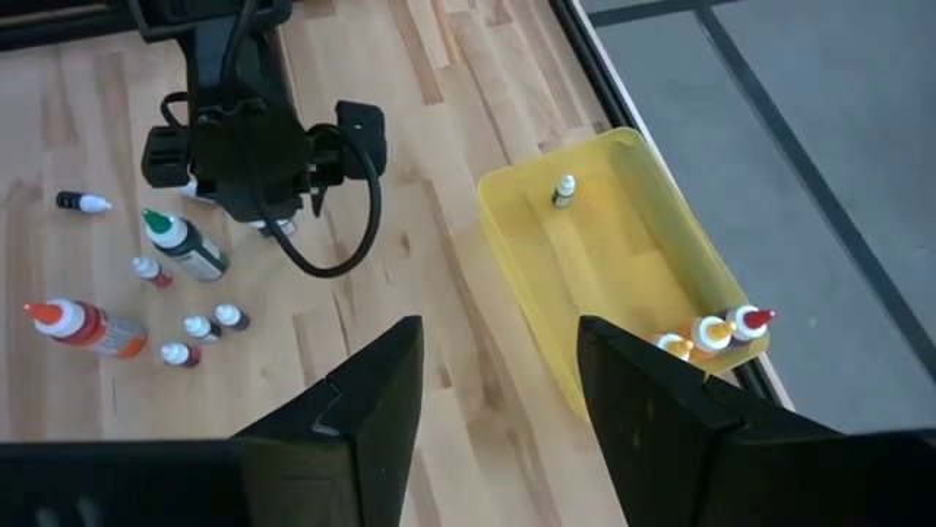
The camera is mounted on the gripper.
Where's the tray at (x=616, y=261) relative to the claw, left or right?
right

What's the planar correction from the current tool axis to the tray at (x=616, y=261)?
Move the gripper 150 millimeters right and 125 millimeters down.

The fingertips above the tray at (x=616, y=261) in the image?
No.

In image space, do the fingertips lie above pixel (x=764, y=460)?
Yes.

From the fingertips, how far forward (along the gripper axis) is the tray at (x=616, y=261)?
382 millimeters from the fingertips.

